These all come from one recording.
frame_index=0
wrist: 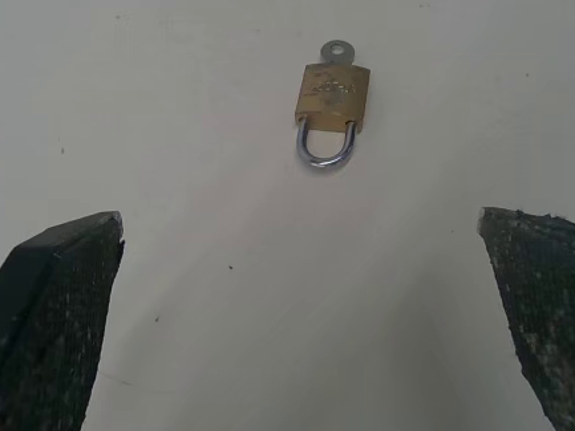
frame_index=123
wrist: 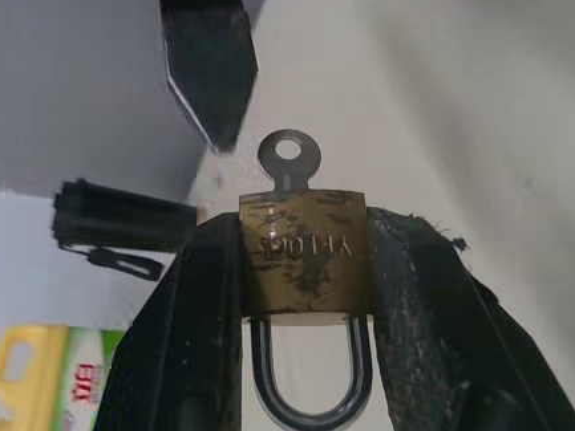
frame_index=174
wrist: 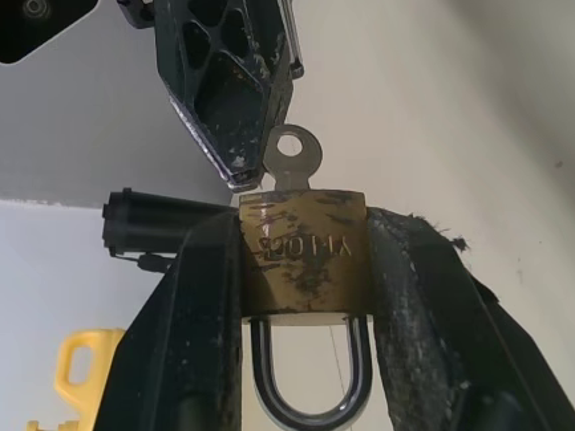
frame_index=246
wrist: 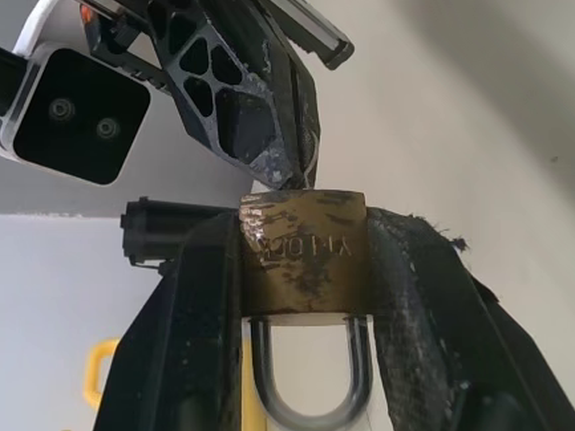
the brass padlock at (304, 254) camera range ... 91 mm
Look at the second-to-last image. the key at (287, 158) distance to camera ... 99 mm
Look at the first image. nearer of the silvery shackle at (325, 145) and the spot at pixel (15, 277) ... the spot at pixel (15, 277)
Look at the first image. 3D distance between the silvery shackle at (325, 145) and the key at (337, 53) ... 37 mm
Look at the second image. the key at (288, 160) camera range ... 108 mm
